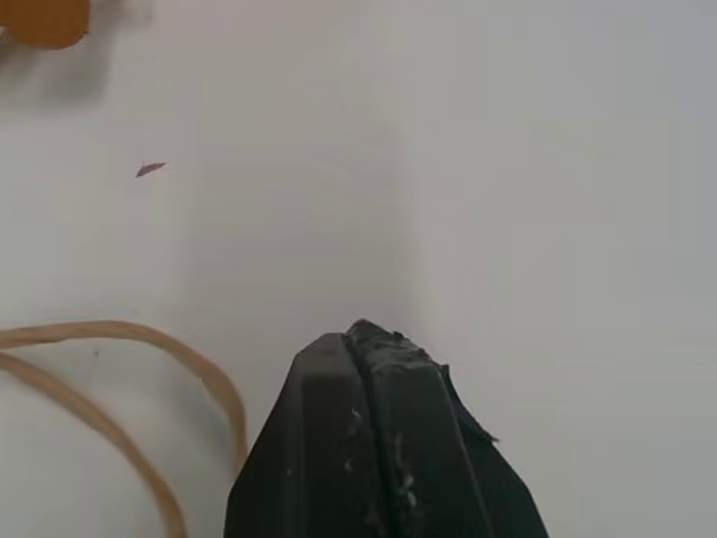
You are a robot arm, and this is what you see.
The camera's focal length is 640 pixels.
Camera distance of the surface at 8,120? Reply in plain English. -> Roughly 0.163 m from the viewpoint.
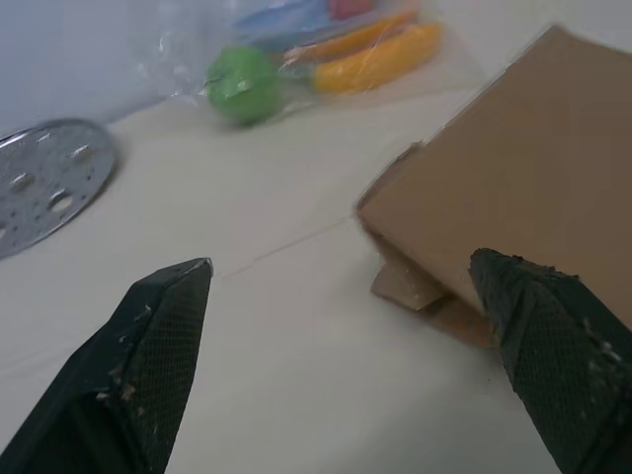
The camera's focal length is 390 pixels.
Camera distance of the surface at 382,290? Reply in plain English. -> Roughly 0.222 m from the viewpoint.
